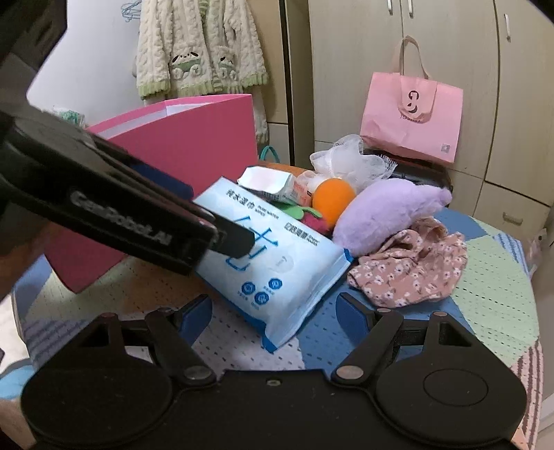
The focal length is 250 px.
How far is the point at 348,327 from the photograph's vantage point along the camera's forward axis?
116mm

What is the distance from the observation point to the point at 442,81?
1.966ft

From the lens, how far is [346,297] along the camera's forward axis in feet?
0.410

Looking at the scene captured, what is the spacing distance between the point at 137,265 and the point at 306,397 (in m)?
0.211

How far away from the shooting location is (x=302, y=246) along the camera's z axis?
0.163 m

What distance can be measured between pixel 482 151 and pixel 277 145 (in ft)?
3.174

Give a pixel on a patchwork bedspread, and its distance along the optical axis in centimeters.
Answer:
(492, 284), 16.2 centimeters

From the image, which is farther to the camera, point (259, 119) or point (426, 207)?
point (259, 119)

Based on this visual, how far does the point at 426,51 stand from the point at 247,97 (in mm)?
759

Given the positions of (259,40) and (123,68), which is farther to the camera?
(123,68)

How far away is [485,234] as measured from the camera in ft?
0.719

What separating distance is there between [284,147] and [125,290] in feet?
3.945

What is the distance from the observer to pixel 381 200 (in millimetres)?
167

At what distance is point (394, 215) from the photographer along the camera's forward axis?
16.1 cm

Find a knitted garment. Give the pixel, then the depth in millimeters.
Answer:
(197, 48), 764 millimeters

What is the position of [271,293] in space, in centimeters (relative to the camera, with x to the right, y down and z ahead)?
(-0.1, 3.0, 14.7)

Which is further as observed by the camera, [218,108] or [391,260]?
[218,108]

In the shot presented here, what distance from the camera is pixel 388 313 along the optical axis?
0.096m

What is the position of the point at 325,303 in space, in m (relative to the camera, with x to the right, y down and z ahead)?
(0.036, 0.043, 0.170)
